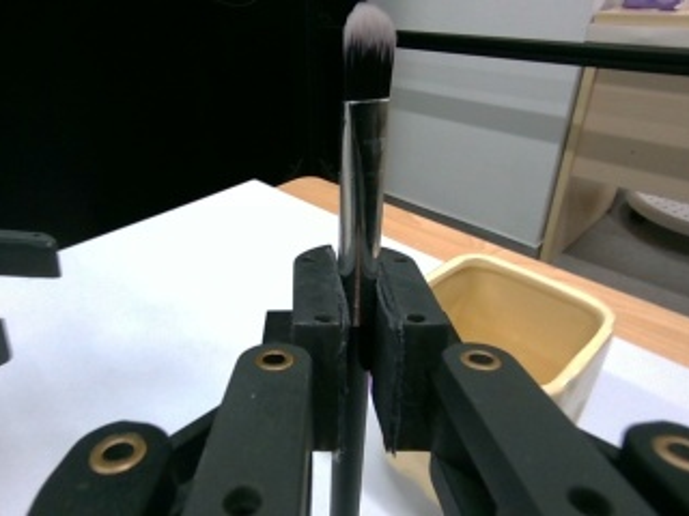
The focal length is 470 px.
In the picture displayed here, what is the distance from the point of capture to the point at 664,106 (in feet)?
3.89

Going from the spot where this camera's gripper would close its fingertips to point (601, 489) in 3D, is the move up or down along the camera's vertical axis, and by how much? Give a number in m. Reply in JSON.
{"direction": "down", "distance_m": 0.017}

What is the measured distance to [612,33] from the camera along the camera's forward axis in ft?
3.74

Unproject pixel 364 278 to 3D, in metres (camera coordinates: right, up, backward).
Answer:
(0.004, -0.004, -0.094)

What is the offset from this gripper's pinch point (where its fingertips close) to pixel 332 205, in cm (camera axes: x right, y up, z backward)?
(-1.7, 7.4, -48.9)

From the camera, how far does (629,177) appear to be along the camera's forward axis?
1.31 meters

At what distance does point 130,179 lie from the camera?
135.0 centimetres

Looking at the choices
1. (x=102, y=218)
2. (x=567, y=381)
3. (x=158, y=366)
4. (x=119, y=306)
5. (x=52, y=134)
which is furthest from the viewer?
(x=102, y=218)

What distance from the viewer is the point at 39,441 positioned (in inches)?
11.05

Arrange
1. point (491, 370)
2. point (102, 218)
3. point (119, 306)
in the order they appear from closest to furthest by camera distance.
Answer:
point (491, 370)
point (119, 306)
point (102, 218)

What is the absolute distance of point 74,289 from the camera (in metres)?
0.42

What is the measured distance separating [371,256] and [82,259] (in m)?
0.46

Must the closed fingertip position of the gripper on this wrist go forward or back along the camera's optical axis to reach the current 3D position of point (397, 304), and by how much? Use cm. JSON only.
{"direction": "back", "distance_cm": 2.9}

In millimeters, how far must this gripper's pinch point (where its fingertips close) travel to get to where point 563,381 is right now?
115

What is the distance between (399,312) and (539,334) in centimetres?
19.8

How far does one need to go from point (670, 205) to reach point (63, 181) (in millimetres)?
1920

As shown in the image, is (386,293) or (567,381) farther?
(567,381)

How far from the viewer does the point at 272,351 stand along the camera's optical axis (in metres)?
0.07

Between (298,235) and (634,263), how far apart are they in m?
1.46

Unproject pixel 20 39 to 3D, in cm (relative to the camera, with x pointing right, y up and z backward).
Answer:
(-76.3, 51.5, -104.1)

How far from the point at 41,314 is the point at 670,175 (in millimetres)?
1407

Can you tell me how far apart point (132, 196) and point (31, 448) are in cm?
122.1

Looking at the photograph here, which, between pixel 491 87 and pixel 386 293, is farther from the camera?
pixel 491 87

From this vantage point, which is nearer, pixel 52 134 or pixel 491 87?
pixel 52 134

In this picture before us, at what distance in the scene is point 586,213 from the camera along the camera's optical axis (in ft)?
5.50

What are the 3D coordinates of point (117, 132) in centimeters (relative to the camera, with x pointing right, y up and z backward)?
(-64.3, 35.7, -127.6)

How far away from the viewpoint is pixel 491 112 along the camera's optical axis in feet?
4.81
